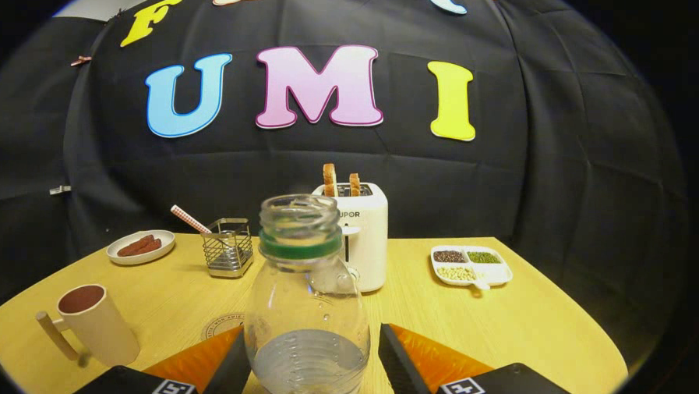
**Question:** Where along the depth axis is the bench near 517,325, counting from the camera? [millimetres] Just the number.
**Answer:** 260

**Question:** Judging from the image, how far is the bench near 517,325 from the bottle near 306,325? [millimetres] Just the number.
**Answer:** 340

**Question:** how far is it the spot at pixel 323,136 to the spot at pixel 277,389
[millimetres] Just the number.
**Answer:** 667

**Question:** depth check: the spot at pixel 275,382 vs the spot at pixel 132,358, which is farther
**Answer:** spot at pixel 132,358

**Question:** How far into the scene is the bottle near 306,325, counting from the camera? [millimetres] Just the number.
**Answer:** 94

